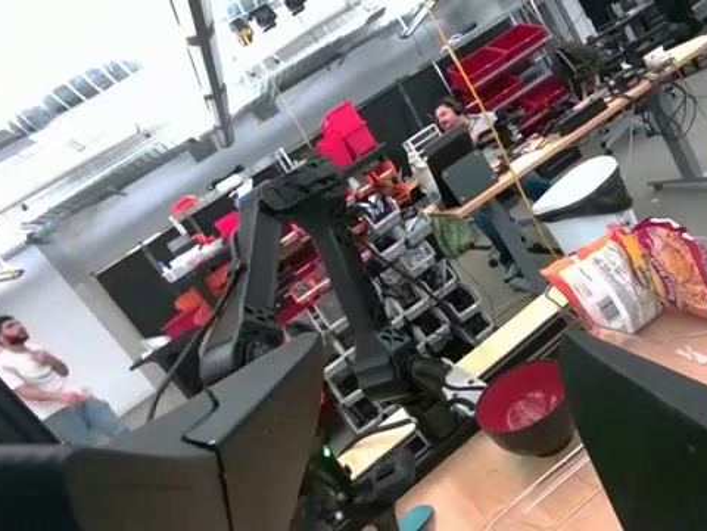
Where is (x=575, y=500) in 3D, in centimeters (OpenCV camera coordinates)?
(20.8, 22.0, 42.5)

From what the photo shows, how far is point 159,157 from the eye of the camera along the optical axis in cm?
461.6

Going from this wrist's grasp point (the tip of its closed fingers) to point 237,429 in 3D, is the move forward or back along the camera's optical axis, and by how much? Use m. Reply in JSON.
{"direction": "back", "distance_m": 0.043}

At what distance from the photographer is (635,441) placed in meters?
0.074

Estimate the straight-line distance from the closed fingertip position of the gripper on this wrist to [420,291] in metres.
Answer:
2.179

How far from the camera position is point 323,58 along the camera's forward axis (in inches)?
186.22

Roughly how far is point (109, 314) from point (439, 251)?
365.1cm

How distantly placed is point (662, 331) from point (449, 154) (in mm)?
1777

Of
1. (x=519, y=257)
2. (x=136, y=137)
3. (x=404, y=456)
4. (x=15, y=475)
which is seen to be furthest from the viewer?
(x=136, y=137)

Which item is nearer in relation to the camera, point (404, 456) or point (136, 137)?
point (404, 456)

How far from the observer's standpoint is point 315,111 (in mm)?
4834

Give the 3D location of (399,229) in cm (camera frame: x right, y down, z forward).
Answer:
(22.3, -16.8, 221.5)

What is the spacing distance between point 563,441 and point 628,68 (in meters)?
2.632

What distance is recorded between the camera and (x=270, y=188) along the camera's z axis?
0.549 m

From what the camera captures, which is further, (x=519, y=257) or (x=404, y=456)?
(x=519, y=257)

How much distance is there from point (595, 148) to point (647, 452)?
478.3cm

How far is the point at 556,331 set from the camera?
0.667 m

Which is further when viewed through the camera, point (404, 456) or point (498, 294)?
point (498, 294)

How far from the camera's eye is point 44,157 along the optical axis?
399.0cm

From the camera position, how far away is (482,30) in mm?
4805

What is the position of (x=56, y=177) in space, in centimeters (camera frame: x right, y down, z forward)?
(-241.0, -71.7, 407.9)

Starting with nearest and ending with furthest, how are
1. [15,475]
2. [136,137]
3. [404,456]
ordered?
[15,475] → [404,456] → [136,137]

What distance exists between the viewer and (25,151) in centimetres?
388.3

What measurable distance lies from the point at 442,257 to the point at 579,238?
2.094 ft

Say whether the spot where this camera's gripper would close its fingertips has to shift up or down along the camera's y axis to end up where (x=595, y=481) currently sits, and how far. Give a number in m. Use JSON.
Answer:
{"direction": "down", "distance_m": 0.186}

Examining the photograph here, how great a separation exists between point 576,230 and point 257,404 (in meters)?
2.193

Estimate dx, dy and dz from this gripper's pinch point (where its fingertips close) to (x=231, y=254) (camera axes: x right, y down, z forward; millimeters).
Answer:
(-147, -31, 410)
